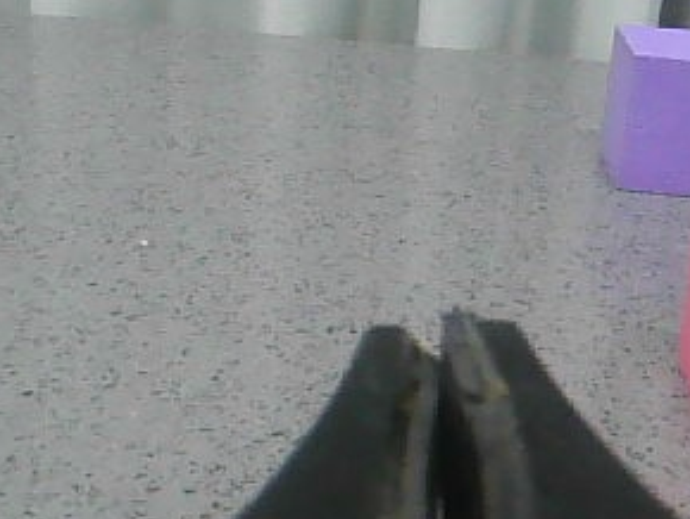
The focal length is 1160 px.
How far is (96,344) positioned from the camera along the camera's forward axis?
34.6cm

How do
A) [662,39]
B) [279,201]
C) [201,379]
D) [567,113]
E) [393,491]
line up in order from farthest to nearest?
[567,113], [662,39], [279,201], [201,379], [393,491]

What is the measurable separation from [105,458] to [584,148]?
31.0 centimetres

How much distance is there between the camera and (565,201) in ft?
1.55

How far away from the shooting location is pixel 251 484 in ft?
0.95

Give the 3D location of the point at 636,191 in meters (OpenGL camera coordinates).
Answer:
(0.124, 0.028, -0.490)

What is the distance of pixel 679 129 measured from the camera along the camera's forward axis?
47.8 cm

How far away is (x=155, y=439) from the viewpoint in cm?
30.4

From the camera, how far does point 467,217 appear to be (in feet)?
1.48

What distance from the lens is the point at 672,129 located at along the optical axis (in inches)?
18.81

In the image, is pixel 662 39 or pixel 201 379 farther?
pixel 662 39

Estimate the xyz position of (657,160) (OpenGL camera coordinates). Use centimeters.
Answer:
(13.2, 4.1, -48.4)

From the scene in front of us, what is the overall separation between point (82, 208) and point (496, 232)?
0.15 metres

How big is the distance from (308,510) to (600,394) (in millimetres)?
263

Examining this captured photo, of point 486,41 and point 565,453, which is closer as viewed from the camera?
point 565,453

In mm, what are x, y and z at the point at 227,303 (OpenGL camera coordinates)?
(-37, -13, -374)

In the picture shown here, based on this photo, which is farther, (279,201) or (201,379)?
(279,201)

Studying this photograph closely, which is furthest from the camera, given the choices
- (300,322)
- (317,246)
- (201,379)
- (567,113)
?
(567,113)

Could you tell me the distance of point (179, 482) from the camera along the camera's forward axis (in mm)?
289

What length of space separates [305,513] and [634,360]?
0.936 feet

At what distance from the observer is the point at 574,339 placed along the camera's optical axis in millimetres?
365

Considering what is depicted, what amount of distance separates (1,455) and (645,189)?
296 millimetres

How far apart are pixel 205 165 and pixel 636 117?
7.09 inches
